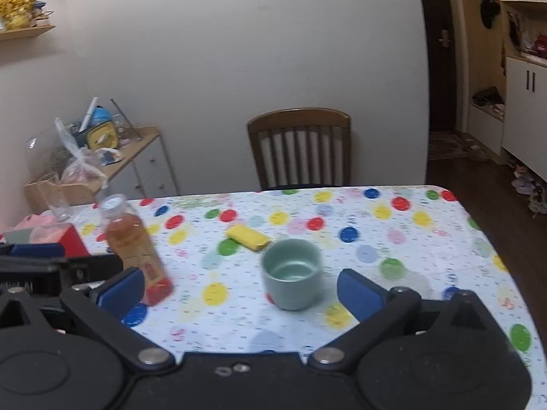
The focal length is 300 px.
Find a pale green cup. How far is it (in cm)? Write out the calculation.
Pixel: (292, 263)
Endpoints: (291, 238), (291, 310)
Apparent span = 310 − 238 = 72 px
True span ≈ 10.5 cm
Depth = focal length × true span ÷ apparent span = 300 × 10.5 ÷ 72 = 43.8 cm
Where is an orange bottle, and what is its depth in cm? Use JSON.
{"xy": [126, 234], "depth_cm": 40.3}
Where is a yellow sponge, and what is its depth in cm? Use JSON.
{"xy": [252, 239], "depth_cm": 54.8}
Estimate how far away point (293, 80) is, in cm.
119.4
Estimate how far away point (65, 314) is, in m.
0.074
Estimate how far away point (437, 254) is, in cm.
42.3
